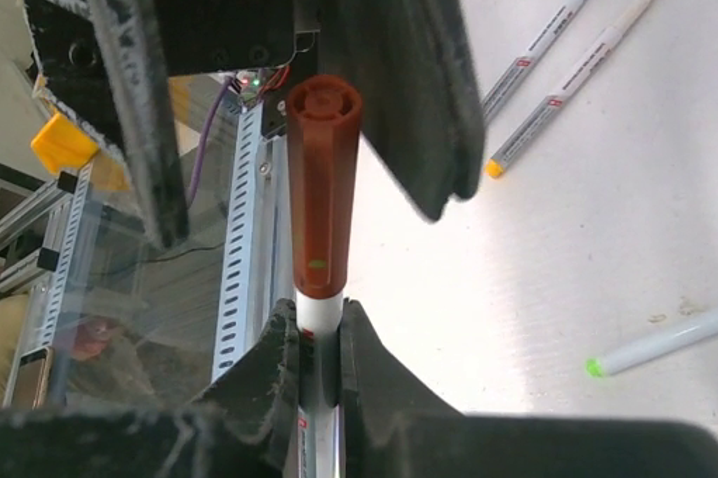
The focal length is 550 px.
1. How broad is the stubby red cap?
About 0.4 in.
